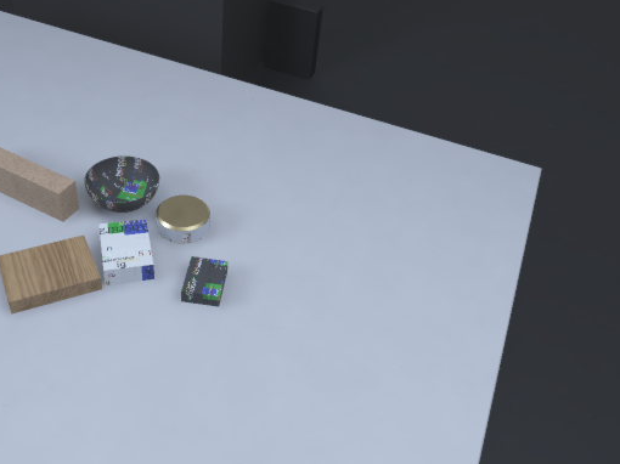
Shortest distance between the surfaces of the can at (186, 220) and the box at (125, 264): 1.6 centimeters
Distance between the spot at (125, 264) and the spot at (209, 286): 12.6 centimeters
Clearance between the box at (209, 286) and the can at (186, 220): 4.8 centimeters
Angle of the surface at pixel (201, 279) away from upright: 90°
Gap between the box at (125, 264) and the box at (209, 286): 4.8 centimeters
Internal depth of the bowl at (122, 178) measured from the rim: 4.5 centimeters
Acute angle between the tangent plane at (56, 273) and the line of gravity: 90°
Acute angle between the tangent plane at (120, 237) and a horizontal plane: 0°
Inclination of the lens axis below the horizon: 43°
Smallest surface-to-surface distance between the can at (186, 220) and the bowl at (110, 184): 1.8 centimeters
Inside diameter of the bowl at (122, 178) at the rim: 11.6 centimeters
